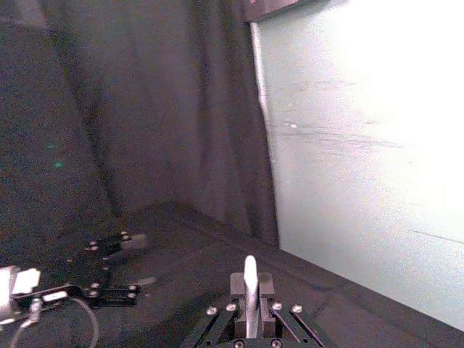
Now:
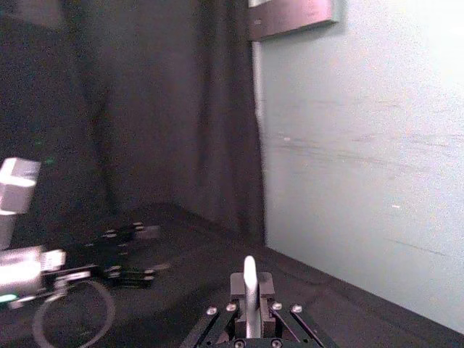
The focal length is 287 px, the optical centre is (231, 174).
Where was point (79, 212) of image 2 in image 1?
[82, 217]
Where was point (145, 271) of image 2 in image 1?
[129, 287]
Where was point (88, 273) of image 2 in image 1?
[65, 293]
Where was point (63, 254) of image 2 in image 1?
[37, 274]
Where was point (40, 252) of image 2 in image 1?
[14, 273]
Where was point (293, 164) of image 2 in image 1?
[301, 152]
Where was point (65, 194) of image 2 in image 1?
[66, 199]
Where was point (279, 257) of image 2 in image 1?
[285, 257]
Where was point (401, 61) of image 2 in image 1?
[416, 28]
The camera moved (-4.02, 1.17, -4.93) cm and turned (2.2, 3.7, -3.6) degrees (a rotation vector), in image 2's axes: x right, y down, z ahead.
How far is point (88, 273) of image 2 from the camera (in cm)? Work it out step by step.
In image 1: (65, 293)
Lens distortion: small
Corrected for the turn = (65, 293) rotated by (-2.2, -3.7, 3.6) degrees = (28, 300)
Disparity in x = 28 − 88 = -60 px
Pixels from centre = 28 − 231 = -203 px
Depth = (focal length × move right − pixels from centre × move ahead) ÷ disparity = (287 × (-4.02) − (-203) × (-4.93)) ÷ (-60) = (-1153.74 − 1000.79) ÷ (-60) = -2154.53 ÷ (-60) = 35.9 cm
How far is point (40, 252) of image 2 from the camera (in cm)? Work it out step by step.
In image 1: (14, 273)
Lens distortion: small
Corrected for the turn = (14, 273) rotated by (-2.2, -3.7, 3.6) degrees = (-27, 276)
Disparity in x = -27 − 40 = -67 px
Pixels from centre = -27 − 231 = -258 px
Depth = (focal length × move right − pixels from centre × move ahead) ÷ disparity = (287 × (-4.02) − (-258) × (-4.93)) ÷ (-67) = (-1153.74 − 1271.94) ÷ (-67) = -2425.68 ÷ (-67) = 36.2 cm
